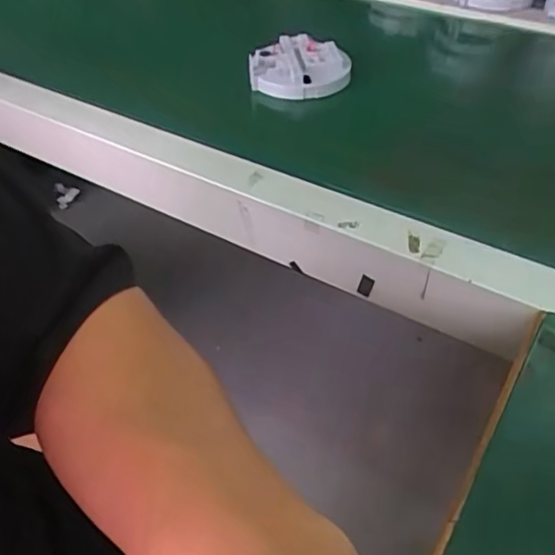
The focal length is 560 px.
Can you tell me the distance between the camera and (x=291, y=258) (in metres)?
0.453

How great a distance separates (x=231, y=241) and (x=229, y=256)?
18 millimetres

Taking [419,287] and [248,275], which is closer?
[419,287]

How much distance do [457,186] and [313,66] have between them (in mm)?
409

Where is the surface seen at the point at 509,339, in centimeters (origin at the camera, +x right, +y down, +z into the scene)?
(15.5, 4.1, 37.5)

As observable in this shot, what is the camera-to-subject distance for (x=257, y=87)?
55.7 cm

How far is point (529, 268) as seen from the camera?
360 millimetres

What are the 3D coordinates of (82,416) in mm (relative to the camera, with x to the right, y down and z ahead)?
(-76, 54, 218)

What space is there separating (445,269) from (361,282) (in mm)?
70

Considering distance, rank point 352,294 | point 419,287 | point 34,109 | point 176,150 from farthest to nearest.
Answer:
point 34,109, point 176,150, point 352,294, point 419,287

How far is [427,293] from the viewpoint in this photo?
1.291 feet

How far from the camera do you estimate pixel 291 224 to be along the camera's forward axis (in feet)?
1.396

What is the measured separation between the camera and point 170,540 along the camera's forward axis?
153mm

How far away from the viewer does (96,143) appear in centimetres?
51.8

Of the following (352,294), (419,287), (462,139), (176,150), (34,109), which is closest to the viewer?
(419,287)

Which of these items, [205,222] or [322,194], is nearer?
[322,194]

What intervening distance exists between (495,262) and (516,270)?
0.045 feet

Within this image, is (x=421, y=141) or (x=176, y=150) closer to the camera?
(x=176, y=150)

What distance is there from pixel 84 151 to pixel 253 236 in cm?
19.7

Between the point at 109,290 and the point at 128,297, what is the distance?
0.010 meters

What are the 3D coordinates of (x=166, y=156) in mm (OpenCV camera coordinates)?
(-95, -103, 479)

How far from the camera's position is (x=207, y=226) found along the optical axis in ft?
1.609

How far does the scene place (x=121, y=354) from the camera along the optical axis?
23.9cm
